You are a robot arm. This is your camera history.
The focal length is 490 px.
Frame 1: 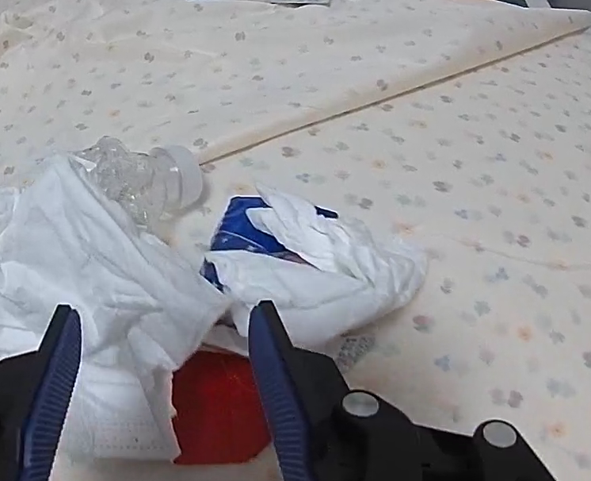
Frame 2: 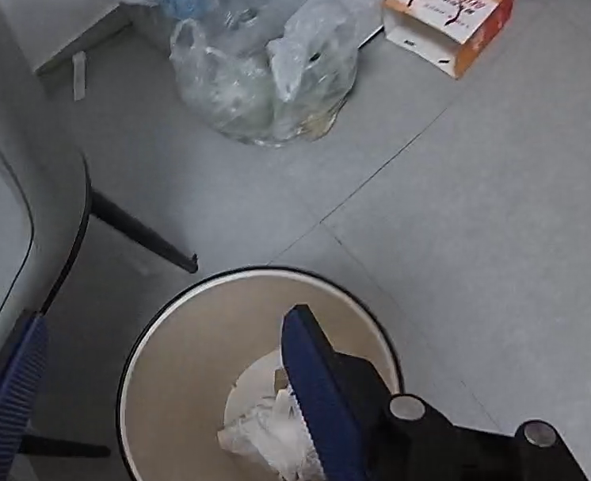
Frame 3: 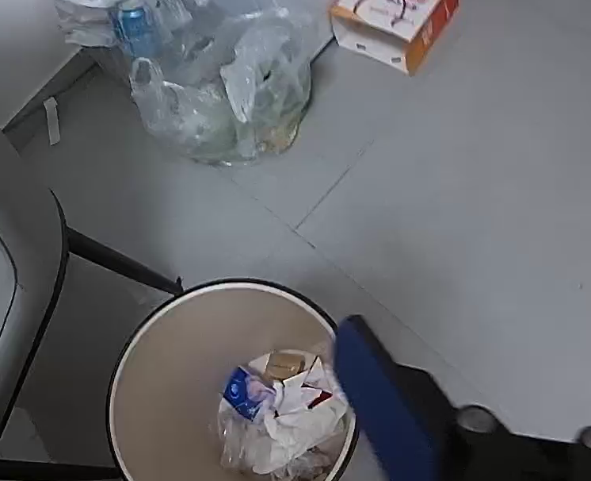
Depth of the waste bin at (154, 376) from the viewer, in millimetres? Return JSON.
{"answer_mm": 495}
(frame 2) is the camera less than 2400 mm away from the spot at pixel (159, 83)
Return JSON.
{"answer": true}
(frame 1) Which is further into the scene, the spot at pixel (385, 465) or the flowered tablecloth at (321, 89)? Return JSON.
{"answer": "flowered tablecloth at (321, 89)"}
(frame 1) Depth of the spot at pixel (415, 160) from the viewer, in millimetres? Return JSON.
{"answer_mm": 276}
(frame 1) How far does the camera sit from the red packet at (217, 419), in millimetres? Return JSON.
{"answer_mm": 177}
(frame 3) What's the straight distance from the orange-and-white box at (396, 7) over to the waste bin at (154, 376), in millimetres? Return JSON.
{"answer_mm": 863}
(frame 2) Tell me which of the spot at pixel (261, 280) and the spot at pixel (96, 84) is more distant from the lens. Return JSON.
{"answer": "spot at pixel (96, 84)"}
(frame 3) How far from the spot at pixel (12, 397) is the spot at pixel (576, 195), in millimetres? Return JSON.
{"answer_mm": 984}
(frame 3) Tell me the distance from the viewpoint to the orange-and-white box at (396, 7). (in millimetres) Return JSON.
{"answer_mm": 945}
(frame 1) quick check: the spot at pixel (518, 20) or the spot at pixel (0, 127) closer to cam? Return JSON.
{"answer": "spot at pixel (0, 127)"}
